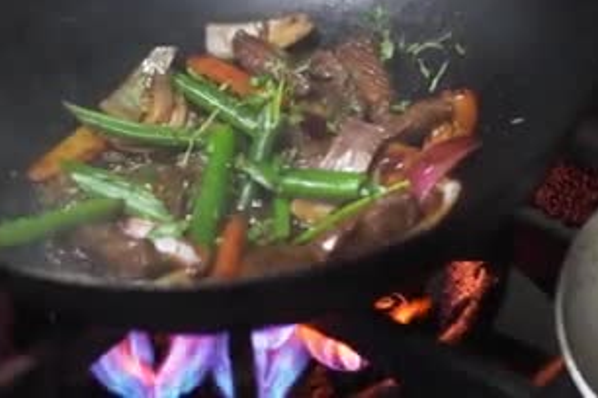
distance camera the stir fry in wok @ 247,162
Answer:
843 millimeters
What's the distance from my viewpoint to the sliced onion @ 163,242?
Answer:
810 millimeters
